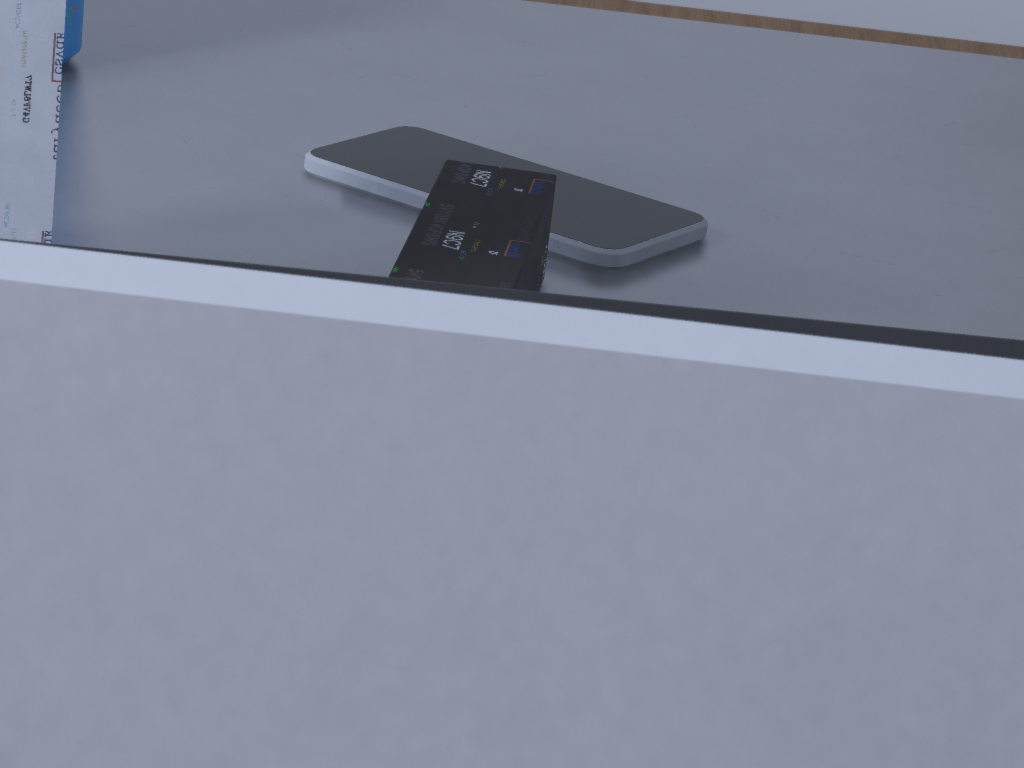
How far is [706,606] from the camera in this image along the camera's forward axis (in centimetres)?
53.2

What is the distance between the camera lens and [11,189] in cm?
92.2

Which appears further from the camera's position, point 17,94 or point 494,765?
point 17,94

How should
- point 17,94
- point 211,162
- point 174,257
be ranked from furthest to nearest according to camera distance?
1. point 211,162
2. point 17,94
3. point 174,257

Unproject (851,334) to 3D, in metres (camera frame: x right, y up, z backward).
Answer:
(0.064, 0.009, -0.583)

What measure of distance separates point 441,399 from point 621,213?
705 mm

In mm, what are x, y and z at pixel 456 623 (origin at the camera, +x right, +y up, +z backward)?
(-10, -42, -534)

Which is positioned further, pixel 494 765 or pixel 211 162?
pixel 211 162

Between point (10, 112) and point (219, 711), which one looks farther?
point (10, 112)

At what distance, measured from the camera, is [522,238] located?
3.498 feet

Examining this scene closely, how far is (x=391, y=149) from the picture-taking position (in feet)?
4.160

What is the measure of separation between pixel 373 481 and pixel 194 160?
741 mm

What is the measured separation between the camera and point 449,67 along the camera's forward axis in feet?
4.708

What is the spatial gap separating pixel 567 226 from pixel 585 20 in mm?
377

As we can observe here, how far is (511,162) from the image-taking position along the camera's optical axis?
4.166 ft

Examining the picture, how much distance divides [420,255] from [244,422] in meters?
0.516

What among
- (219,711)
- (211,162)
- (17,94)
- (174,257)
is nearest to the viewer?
(219,711)

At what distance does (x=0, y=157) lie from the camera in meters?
0.918

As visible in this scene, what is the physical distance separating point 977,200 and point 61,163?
15.45 inches

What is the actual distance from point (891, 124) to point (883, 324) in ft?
0.965

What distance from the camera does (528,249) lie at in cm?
105.6

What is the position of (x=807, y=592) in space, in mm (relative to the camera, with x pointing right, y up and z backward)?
(51, -36, -530)

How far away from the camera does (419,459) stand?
1.720ft
